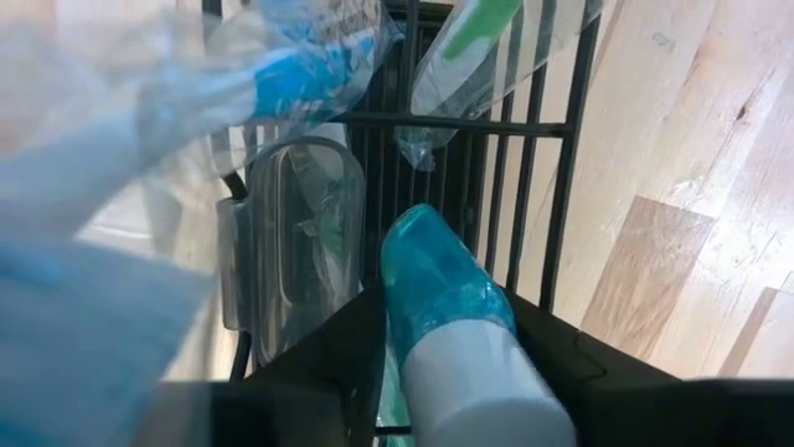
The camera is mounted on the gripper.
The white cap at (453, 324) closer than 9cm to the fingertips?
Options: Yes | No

Yes

